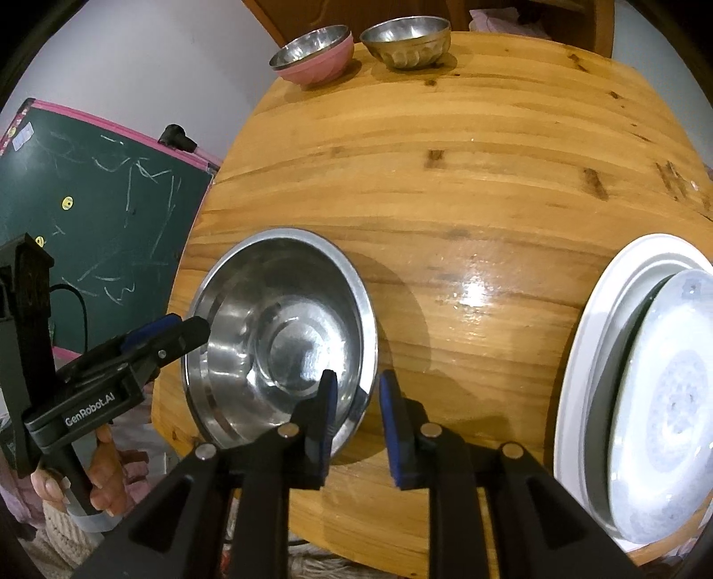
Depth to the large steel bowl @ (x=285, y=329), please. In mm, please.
196
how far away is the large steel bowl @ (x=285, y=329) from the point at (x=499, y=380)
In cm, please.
15.0
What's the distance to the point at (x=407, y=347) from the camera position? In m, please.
0.166
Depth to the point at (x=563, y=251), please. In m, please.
0.140
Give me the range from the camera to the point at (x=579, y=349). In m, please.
0.110
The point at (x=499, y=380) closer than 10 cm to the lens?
no
